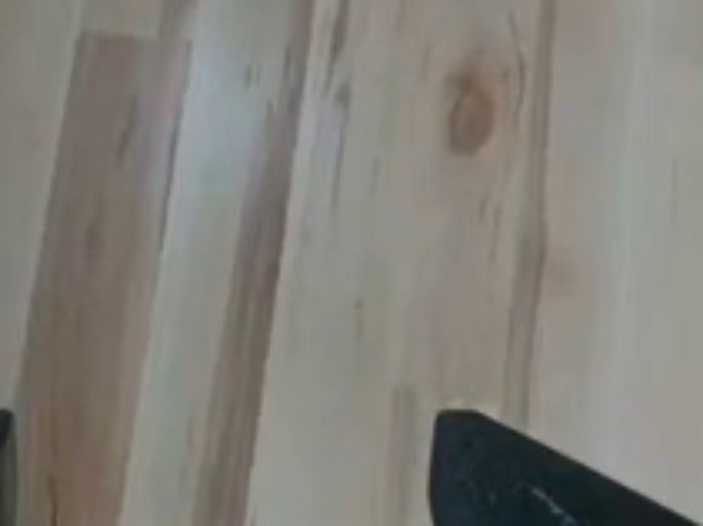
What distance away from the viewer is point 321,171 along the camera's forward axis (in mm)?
417

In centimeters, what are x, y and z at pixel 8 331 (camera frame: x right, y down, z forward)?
(-12.5, 2.5, 37.8)

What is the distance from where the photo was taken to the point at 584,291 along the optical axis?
17.07 inches

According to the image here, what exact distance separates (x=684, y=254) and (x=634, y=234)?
0.021 meters

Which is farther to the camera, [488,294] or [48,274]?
[488,294]

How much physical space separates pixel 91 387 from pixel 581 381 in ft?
0.601

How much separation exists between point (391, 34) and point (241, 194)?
0.088 metres

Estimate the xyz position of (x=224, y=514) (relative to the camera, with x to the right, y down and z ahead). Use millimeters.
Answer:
(-46, 91, 386)

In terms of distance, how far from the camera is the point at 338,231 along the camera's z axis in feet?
1.360

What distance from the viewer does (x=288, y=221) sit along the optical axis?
1.346ft

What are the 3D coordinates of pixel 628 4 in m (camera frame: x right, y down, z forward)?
(0.107, -0.103, 0.459)

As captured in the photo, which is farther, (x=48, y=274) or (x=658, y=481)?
(x=658, y=481)

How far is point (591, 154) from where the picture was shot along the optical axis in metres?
0.444

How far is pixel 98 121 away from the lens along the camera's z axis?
1.309ft

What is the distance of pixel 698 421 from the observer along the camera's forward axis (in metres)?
0.436

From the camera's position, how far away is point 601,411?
427mm

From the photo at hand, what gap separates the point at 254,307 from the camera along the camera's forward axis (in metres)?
0.402

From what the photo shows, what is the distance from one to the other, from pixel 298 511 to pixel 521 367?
0.100m

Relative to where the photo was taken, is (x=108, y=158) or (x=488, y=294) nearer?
(x=108, y=158)

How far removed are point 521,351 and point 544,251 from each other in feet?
0.130
